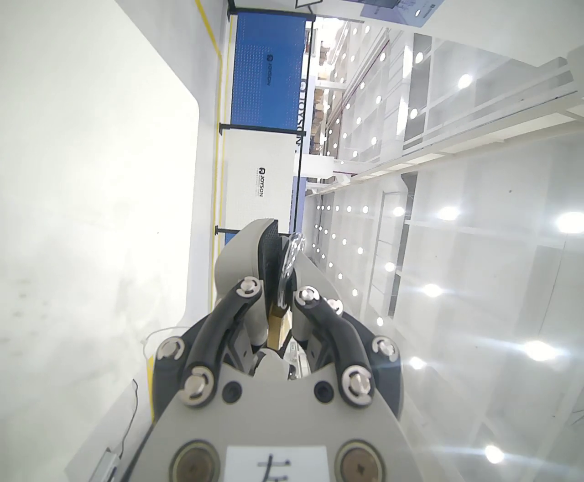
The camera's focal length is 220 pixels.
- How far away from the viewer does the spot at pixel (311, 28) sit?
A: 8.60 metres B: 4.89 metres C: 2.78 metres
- C: 2.78 metres
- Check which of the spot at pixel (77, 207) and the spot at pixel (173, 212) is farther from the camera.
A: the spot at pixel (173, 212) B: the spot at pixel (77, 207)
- A: the spot at pixel (173, 212)
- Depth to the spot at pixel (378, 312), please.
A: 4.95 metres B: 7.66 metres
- B: 7.66 metres
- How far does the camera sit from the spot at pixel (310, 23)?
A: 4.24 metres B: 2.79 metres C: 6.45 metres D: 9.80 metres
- B: 2.79 metres
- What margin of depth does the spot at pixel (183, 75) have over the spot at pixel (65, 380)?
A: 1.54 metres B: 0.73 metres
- A: 1.54 metres
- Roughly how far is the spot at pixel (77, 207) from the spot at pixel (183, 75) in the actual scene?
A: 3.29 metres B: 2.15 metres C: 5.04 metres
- B: 2.15 metres
